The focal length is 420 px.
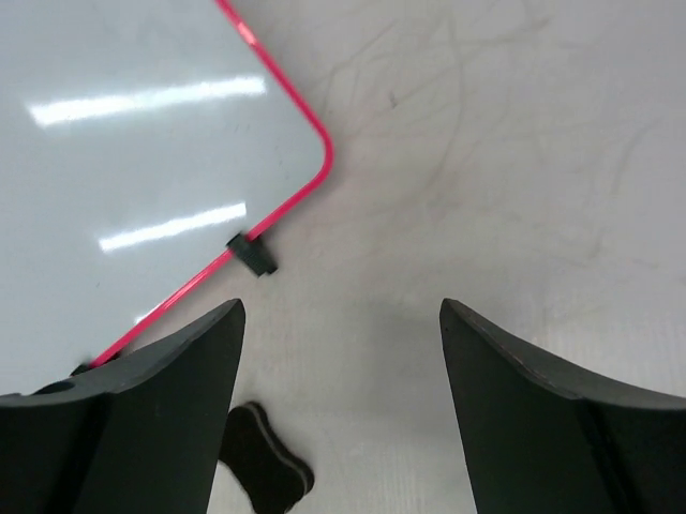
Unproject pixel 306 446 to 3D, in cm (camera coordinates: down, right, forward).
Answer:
(11.9, -2.5, 27.1)

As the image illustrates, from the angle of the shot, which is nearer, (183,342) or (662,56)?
(183,342)

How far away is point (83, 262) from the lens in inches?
11.14

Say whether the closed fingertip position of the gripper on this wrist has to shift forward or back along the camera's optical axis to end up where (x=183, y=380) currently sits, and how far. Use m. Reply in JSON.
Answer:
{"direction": "back", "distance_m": 0.053}

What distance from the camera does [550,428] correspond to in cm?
7.1

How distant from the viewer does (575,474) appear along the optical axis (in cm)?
6.5

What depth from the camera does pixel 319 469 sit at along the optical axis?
0.266 m

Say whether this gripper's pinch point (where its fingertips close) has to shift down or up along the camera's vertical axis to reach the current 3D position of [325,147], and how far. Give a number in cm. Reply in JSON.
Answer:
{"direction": "up", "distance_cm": 9.1}

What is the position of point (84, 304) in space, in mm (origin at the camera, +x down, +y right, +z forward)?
(30, -183, 292)

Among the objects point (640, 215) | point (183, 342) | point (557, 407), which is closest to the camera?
point (557, 407)

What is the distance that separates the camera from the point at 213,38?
0.252 metres

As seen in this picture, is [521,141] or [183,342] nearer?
[183,342]

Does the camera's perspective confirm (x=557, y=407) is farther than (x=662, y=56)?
No

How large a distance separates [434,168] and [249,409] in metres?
0.202

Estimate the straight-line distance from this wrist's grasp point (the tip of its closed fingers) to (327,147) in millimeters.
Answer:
149

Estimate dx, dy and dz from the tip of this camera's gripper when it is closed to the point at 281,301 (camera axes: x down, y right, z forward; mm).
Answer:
(10, -43, 143)

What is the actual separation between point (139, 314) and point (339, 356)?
148 mm

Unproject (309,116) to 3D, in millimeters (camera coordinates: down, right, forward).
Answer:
(-92, -22, 262)

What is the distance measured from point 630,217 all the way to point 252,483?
0.283 metres

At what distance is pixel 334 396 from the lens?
0.271m

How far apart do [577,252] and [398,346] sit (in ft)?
0.405

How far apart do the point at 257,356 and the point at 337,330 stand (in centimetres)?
6.0

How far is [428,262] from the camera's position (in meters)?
0.272

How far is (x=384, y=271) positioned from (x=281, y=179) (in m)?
0.093

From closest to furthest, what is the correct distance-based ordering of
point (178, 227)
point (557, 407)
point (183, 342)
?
point (557, 407)
point (183, 342)
point (178, 227)

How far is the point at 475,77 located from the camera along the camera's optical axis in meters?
0.284

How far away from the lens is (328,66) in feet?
1.036
